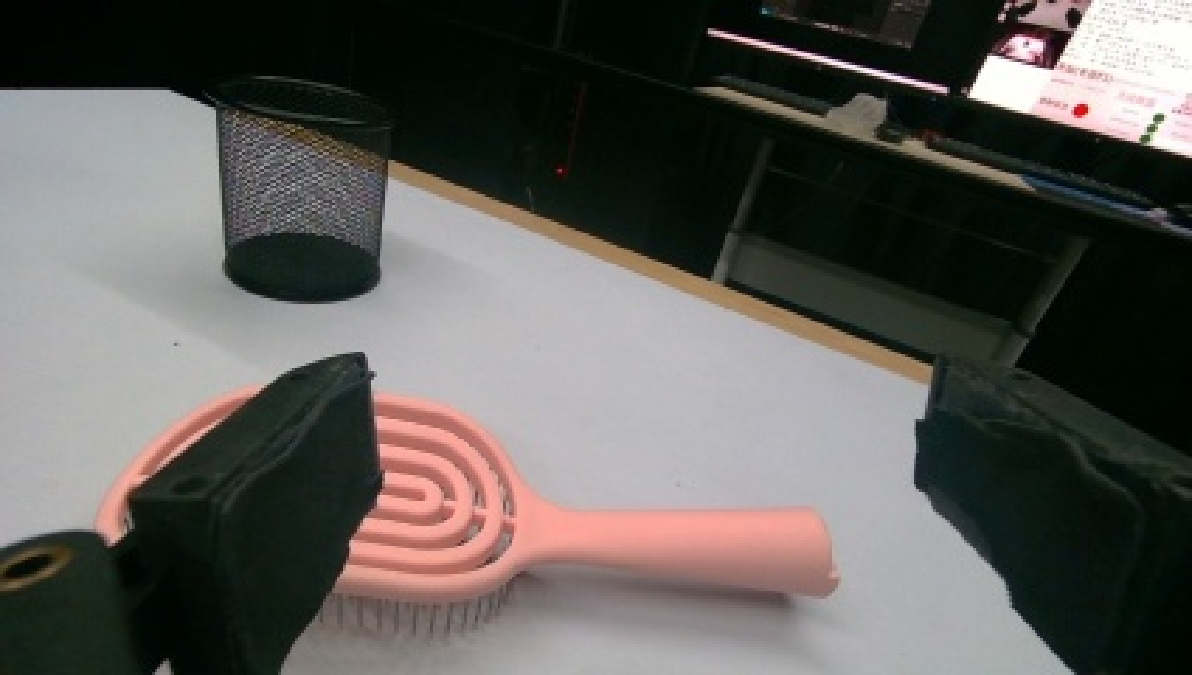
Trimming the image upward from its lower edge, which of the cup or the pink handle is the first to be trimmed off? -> the pink handle
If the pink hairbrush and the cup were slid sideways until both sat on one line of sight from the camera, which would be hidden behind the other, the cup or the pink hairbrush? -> the cup
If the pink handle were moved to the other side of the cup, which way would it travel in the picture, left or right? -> left
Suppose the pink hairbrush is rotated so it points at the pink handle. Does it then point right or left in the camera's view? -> right
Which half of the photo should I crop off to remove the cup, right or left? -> left
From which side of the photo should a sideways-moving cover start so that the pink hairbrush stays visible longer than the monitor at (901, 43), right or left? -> right
